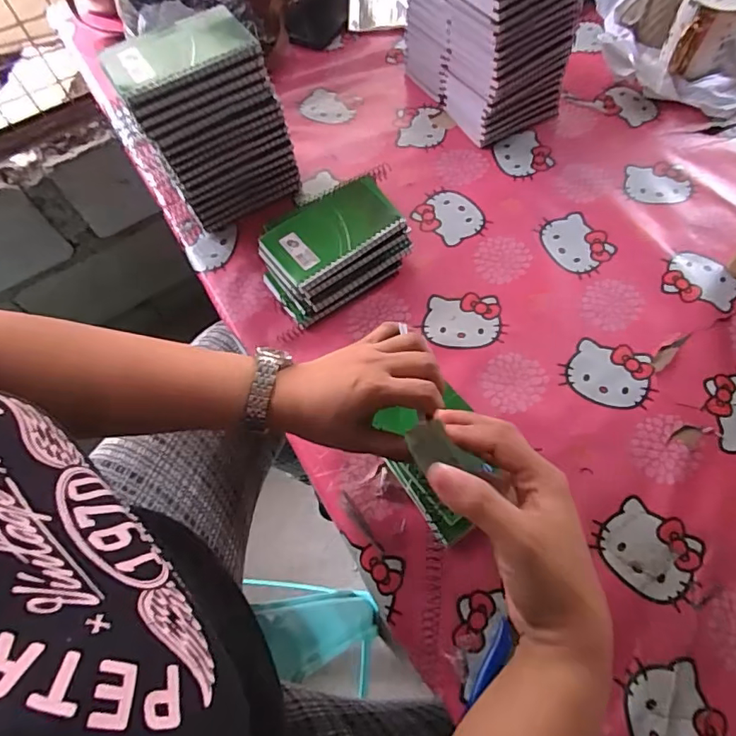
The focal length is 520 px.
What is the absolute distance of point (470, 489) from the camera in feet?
0.909

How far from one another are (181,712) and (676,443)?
0.442 m

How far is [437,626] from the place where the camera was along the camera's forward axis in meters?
0.431

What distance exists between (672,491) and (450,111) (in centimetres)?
53.2

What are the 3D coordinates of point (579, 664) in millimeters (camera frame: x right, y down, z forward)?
(110, 152, 265)

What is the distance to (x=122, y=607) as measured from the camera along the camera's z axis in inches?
9.83

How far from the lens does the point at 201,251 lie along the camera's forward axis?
24.19 inches

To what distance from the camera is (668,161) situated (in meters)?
0.610

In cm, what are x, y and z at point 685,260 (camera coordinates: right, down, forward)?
(35.7, -12.0, 54.5)

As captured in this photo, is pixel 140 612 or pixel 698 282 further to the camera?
pixel 698 282

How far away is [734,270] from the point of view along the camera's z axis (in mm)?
531

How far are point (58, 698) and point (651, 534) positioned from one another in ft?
1.405

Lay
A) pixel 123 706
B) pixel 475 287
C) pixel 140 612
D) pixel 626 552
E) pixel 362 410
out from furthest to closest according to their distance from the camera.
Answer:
pixel 475 287 → pixel 626 552 → pixel 362 410 → pixel 140 612 → pixel 123 706

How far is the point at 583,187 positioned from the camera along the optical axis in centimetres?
60.5

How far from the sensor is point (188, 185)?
0.560 metres

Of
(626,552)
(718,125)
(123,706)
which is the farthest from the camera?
(718,125)

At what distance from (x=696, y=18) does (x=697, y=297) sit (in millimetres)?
385

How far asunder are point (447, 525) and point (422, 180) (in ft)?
1.367

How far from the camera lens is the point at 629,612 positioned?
0.416m

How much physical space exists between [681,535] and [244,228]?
0.554 m

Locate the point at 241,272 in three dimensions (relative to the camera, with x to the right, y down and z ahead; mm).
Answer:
(-140, -109, 598)

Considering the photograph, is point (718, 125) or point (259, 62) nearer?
point (259, 62)

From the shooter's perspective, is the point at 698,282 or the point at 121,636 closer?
the point at 121,636
